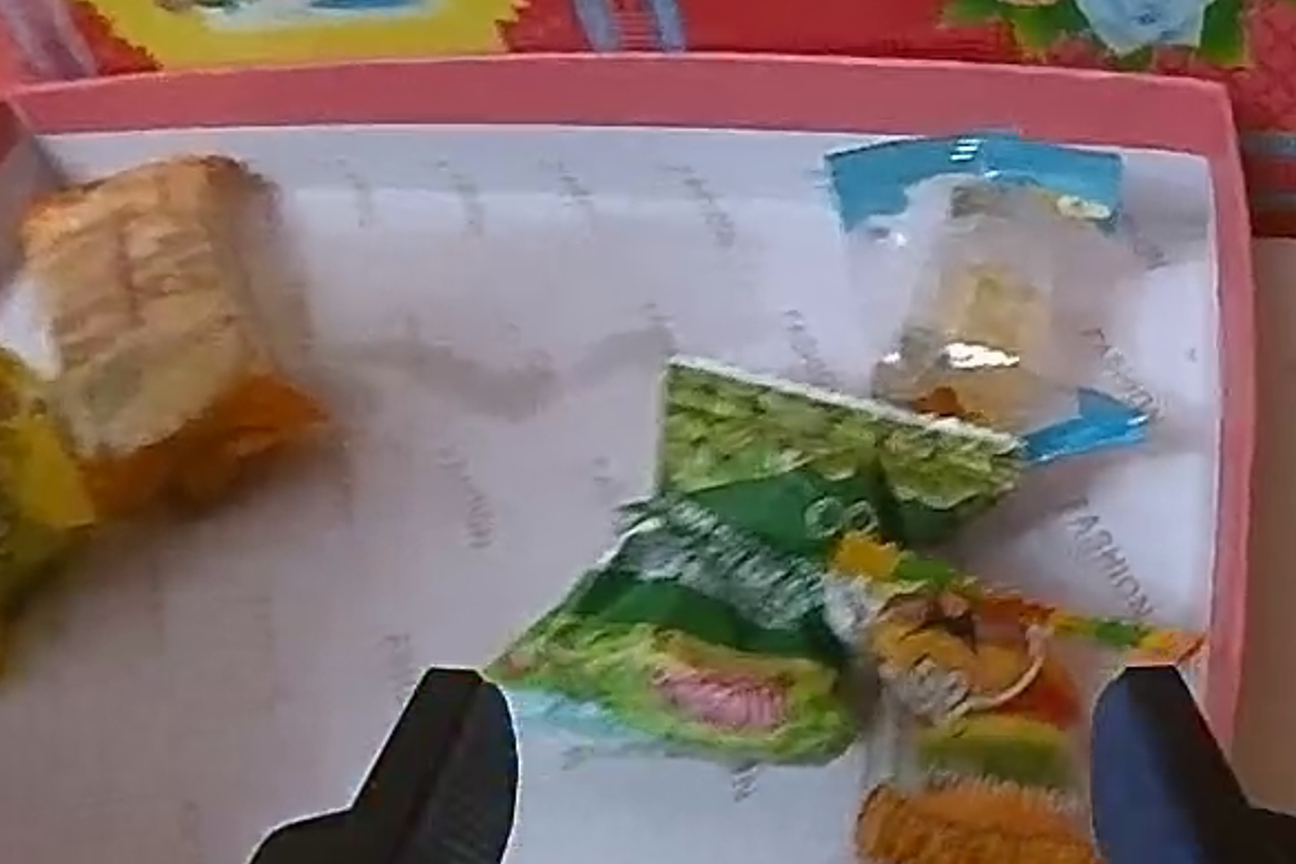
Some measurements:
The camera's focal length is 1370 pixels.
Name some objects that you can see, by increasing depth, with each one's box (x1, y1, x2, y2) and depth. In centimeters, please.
- green snack packet: [492, 361, 1024, 764], 17.6 cm
- clear blue snack packet: [826, 133, 1150, 461], 21.4 cm
- orange snack packet: [22, 157, 330, 516], 22.7 cm

